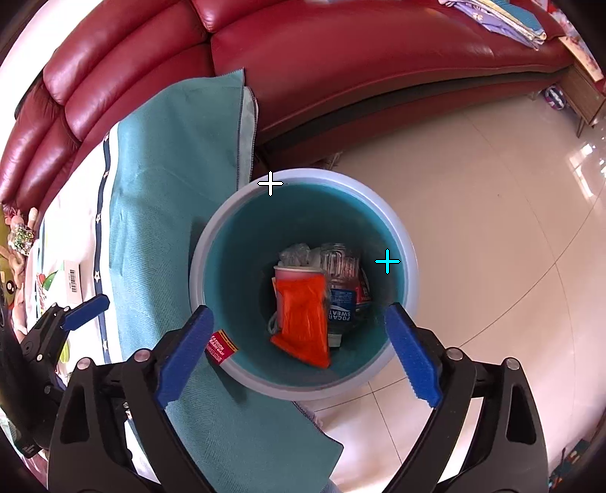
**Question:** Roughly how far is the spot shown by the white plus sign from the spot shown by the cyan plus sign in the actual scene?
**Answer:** 15.8 cm.

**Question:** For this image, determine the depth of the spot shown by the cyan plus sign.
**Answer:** 25.7 cm.

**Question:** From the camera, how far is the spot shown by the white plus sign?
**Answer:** 24.6 cm.

